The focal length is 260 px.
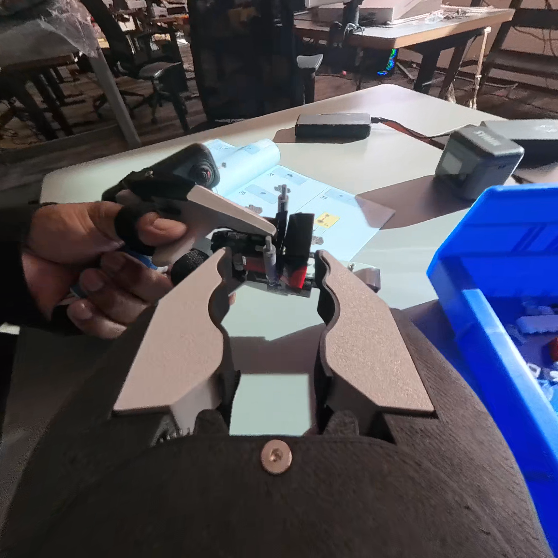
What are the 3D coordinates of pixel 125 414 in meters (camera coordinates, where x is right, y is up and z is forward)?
(-0.036, -0.031, 0.061)

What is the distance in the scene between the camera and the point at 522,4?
7.850 ft

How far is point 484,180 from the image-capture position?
298mm

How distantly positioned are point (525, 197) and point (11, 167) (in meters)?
2.527

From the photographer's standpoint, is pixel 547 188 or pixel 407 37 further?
pixel 407 37

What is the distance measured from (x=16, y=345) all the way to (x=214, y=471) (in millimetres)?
294

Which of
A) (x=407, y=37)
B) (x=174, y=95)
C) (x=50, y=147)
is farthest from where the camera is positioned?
(x=50, y=147)

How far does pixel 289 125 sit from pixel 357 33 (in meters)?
0.860

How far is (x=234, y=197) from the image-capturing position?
14.05 inches

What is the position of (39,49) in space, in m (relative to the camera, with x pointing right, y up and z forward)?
(-1.056, 1.011, 1.135)

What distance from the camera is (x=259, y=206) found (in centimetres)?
34.3

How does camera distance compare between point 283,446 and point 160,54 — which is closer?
point 283,446

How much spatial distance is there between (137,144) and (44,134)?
980 mm

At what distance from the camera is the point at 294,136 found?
477mm

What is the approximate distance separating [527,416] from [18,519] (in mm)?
190

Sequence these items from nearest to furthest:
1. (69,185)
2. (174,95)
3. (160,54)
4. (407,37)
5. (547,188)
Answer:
(547,188), (69,185), (407,37), (174,95), (160,54)

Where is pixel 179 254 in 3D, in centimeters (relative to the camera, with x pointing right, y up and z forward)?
(-6.3, 1.6, 16.3)

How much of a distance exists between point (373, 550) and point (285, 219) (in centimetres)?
14.0

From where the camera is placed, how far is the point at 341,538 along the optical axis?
42 millimetres

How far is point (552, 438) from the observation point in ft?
0.406

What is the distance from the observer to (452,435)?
5.9 cm

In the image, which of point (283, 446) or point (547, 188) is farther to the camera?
point (547, 188)

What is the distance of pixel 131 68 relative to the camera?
2.667 meters
